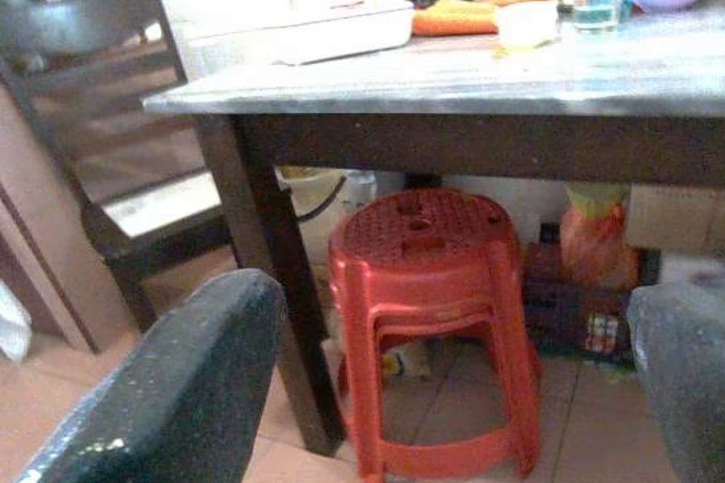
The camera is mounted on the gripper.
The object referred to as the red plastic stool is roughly 49.6 centimetres long.
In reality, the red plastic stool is 28.5 centimetres wide.
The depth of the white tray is 75.7 centimetres.
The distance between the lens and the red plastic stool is 76.4 centimetres.
